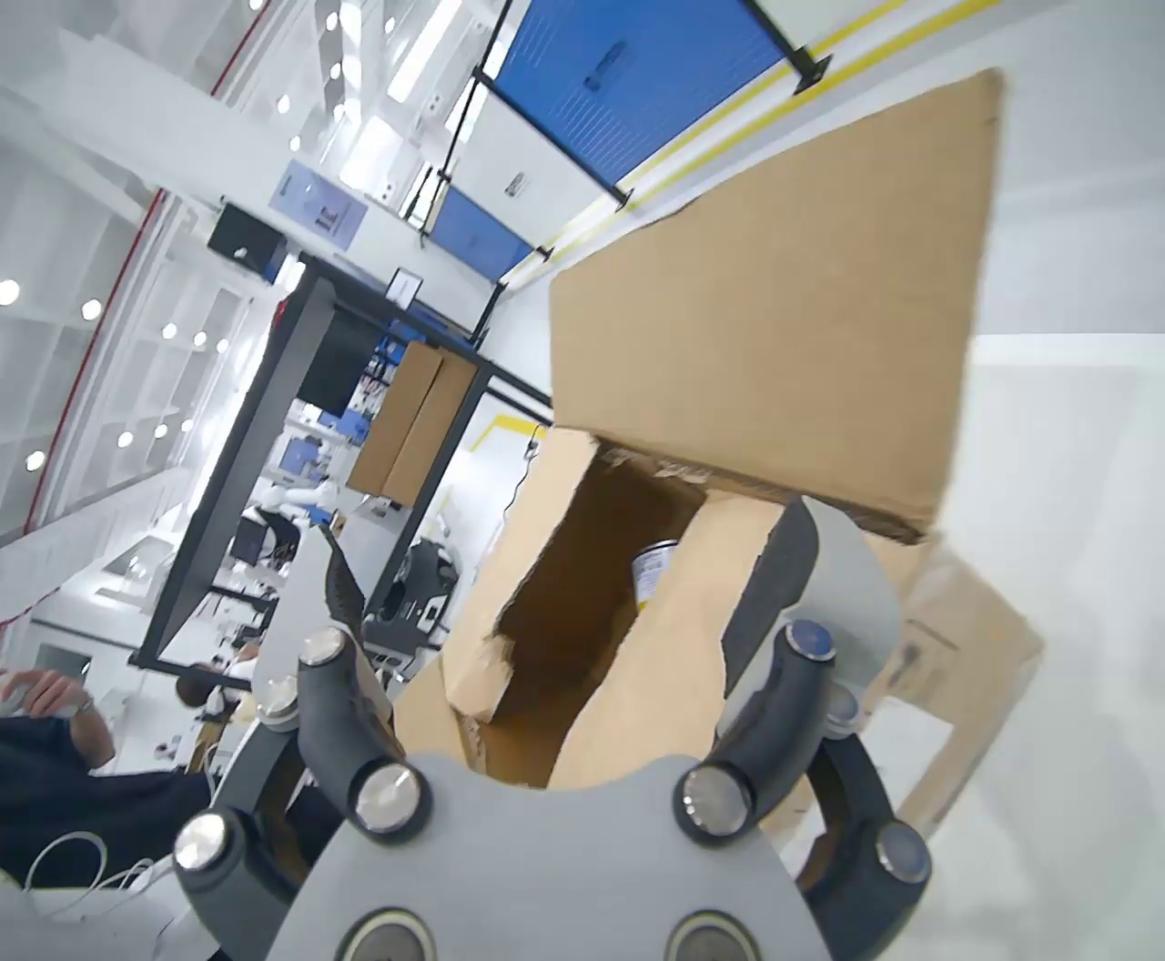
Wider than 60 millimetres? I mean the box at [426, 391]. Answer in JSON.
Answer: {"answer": true}
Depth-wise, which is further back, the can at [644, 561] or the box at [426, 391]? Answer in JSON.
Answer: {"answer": "box"}
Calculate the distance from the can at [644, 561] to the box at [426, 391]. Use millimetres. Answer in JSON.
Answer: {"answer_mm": 592}
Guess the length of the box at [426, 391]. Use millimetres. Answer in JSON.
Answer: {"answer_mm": 284}
